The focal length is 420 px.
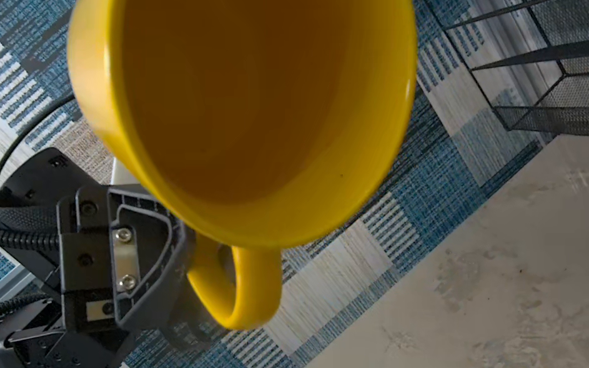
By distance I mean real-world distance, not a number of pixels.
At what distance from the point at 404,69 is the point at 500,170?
0.75 meters

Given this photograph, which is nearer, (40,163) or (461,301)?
(40,163)

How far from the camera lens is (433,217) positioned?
30.11 inches

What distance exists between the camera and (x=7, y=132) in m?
0.65

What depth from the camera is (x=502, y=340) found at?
1.470 feet

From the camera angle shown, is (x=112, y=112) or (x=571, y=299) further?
(x=571, y=299)

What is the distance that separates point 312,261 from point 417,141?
0.888ft

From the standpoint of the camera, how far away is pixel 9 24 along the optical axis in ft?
2.07

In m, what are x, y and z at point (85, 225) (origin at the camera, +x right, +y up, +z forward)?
(-0.104, -0.021, 0.216)

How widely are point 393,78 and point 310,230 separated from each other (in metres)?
0.04

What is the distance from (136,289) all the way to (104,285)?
0.117ft

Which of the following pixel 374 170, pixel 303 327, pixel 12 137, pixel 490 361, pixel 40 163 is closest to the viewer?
pixel 374 170

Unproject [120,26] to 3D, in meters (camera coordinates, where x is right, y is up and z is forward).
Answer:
(-0.032, 0.027, 0.084)

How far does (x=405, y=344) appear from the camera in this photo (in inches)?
21.88

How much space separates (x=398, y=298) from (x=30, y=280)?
22.27 inches

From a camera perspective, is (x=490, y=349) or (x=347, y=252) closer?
(x=490, y=349)

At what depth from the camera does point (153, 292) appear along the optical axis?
0.18 m

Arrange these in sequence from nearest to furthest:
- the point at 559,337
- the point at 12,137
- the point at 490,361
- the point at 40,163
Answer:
the point at 40,163, the point at 559,337, the point at 490,361, the point at 12,137

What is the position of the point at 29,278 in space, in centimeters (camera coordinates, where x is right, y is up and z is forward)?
(-40.0, -13.7, 65.3)

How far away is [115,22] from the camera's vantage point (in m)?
0.08

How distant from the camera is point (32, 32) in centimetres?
63.8

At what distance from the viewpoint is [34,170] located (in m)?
0.28

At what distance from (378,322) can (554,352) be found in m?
0.28
